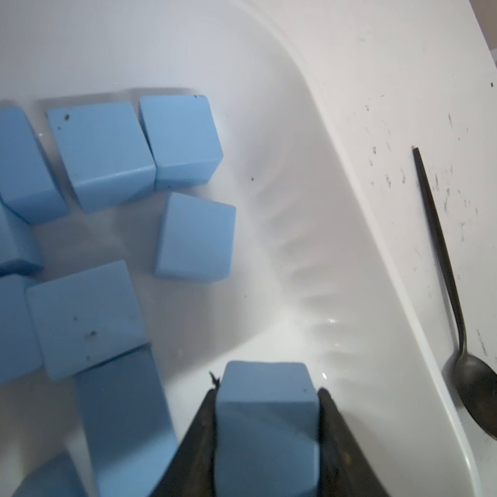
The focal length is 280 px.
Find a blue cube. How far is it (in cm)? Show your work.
Position in the image: (197, 230)
Edge pixels: (160, 233), (233, 243)
Span in pixels = sqrt((233 - 160)**2 + (243 - 233)**2) = 74 px
Physical span ~ 3.0 cm
Distance = focal length * physical span / span in pixels = 280 * 3.0 / 74 = 11.4 cm
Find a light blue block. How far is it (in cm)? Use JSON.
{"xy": [100, 138], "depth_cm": 10.6}
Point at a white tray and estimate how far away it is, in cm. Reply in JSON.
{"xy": [313, 302], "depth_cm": 15.5}
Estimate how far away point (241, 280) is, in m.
0.15
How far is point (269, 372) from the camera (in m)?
0.10
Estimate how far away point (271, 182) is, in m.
0.15
